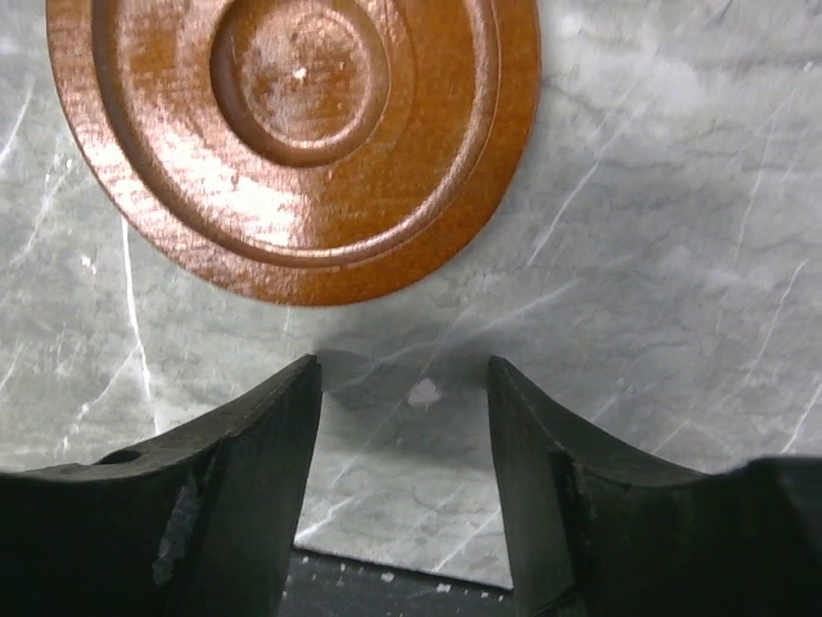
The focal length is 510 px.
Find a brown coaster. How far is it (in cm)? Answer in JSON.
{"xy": [310, 151], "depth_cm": 12.7}
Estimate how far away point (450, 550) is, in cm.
17.8
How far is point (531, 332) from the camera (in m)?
0.146
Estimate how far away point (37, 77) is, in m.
0.124
